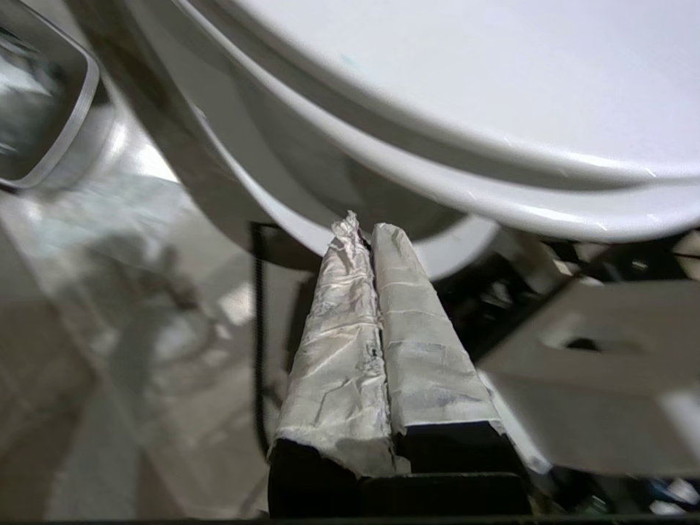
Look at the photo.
Q1. Estimate the camera's range to point (224, 377). (Unit: centimetres) Just the number.
A1. 89.4

Q2. Estimate the camera's range to point (18, 76). (Unit: centimetres) Just the number.
A2. 53.9

Q3. Estimate the camera's range to point (96, 275). (Unit: centimetres) Just the number.
A3. 78.9

Q4. Estimate the camera's range to point (123, 265). (Unit: centimetres) Just the number.
A4. 80.1

Q5. Estimate the camera's range to point (60, 117). (Unit: centimetres) Just the number.
A5. 48.7

